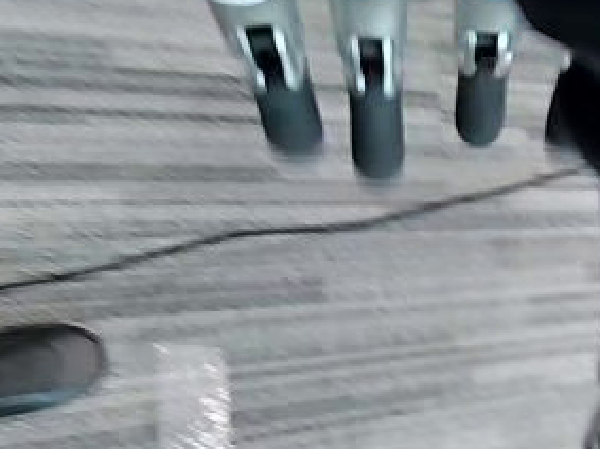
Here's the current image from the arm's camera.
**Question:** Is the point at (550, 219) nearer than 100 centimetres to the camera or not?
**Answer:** Yes

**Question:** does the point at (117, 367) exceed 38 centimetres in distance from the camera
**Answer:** Yes

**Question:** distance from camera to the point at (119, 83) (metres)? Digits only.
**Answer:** 0.648

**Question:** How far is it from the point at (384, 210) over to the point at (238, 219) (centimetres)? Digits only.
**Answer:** 15.3

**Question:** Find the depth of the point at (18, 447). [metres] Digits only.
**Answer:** 0.588

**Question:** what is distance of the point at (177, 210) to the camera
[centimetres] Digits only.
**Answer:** 64.2

